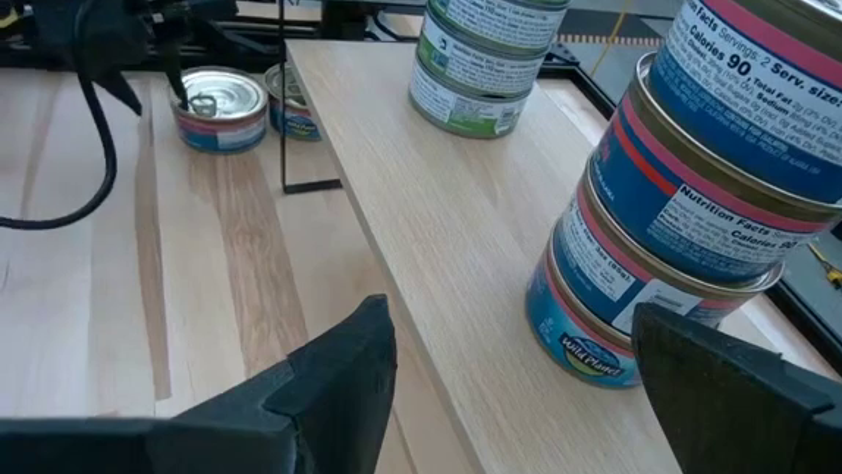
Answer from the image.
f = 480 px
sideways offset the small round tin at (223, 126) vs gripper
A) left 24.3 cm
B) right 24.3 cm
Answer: A)
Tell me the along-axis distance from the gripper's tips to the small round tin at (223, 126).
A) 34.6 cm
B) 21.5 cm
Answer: A)
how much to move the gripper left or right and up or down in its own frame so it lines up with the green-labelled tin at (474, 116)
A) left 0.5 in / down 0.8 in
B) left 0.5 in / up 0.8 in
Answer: B)
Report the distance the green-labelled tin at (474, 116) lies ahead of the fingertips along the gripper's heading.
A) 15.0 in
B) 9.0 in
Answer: B)
